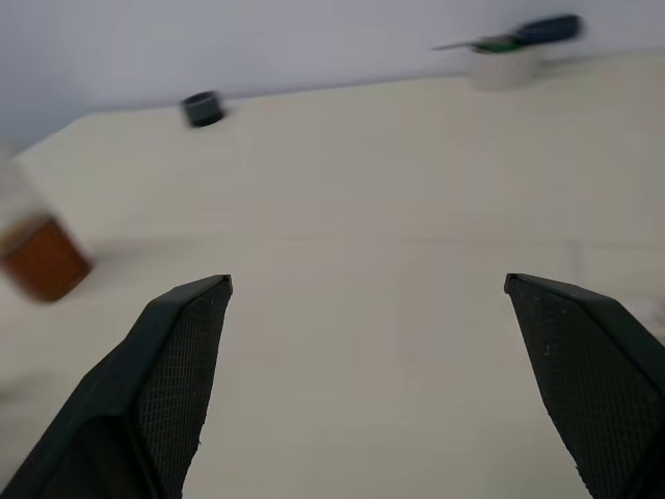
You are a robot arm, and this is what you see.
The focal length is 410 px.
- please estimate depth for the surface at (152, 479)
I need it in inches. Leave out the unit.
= 2.4
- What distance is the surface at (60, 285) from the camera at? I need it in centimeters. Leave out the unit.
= 35.8
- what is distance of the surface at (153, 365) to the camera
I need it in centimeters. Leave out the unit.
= 6.1
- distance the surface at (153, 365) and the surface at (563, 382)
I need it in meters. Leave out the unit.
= 0.074
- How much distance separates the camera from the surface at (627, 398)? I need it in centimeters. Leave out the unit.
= 6.2
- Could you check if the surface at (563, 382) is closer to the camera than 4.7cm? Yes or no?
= no
